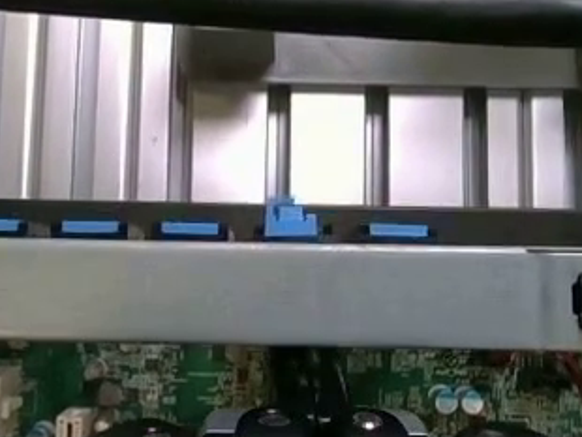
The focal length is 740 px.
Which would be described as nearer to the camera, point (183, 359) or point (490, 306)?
point (490, 306)

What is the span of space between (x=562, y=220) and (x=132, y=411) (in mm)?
174

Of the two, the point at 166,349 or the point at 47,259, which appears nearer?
the point at 47,259

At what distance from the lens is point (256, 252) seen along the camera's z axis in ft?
0.403

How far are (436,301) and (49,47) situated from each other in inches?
8.92

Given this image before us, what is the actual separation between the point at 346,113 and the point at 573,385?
5.18 inches

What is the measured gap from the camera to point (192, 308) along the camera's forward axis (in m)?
0.122

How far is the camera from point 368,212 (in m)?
0.283

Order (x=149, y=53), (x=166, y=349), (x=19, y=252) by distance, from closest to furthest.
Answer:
(x=19, y=252)
(x=166, y=349)
(x=149, y=53)

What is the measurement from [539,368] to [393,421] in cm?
16.6

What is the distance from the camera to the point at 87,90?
294 millimetres

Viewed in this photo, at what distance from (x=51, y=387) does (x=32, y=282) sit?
164 mm

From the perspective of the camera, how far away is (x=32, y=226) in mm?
144

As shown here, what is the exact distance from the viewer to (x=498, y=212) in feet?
0.921

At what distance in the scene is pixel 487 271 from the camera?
12.4 cm

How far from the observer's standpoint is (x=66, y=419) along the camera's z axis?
25.7cm

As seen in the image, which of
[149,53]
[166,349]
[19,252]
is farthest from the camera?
[149,53]

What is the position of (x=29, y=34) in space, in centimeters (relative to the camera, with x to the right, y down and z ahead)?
(-10.8, -7.6, 29.5)

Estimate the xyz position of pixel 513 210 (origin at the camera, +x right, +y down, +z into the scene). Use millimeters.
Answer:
(83, -3, 281)

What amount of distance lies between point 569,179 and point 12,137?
225mm

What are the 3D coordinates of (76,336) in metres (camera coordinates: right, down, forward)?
(-0.036, 0.019, 0.121)

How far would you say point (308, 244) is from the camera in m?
0.129

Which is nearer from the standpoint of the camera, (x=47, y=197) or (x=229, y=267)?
(x=229, y=267)
